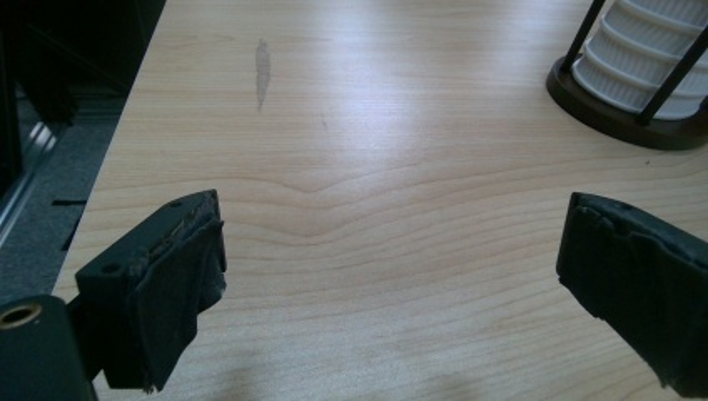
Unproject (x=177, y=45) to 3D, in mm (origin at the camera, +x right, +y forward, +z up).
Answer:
(-119, 246, 105)

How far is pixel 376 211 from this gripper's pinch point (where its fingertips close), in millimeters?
47

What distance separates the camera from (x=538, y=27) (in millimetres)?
345

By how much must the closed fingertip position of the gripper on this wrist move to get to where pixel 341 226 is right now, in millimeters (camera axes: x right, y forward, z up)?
(-15, 40, -5)

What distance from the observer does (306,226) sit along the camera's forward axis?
15.0 cm

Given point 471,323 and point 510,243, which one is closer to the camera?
point 471,323

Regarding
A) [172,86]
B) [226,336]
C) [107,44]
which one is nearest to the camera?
[226,336]

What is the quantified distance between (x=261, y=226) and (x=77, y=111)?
56.81 inches

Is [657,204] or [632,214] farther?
[657,204]

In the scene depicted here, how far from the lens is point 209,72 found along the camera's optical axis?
0.23m

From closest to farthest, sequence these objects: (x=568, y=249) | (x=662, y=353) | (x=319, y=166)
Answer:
(x=662, y=353) → (x=568, y=249) → (x=319, y=166)

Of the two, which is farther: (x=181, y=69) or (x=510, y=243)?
(x=181, y=69)

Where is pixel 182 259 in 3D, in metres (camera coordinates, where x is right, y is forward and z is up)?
(-0.034, 0.072, -0.012)

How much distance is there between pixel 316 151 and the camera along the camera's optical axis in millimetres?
184

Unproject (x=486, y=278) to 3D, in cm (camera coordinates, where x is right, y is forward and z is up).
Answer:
(5.3, 14.2, -3.1)

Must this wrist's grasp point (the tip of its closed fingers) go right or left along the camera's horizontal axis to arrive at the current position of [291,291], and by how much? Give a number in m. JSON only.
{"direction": "left", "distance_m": 0.032}

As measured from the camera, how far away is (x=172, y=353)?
0.229 ft

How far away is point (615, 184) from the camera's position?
19.1 centimetres

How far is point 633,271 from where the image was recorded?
7.1cm

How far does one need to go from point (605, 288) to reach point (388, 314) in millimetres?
68

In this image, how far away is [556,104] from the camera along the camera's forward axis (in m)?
0.24

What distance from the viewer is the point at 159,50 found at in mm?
238

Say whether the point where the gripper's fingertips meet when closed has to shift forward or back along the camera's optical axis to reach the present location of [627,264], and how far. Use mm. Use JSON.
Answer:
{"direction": "back", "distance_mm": 40}

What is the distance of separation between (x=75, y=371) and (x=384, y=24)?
0.32 m

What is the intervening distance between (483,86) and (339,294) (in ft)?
0.63

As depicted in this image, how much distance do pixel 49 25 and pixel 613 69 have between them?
1399 millimetres

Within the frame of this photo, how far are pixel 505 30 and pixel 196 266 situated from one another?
0.35 meters
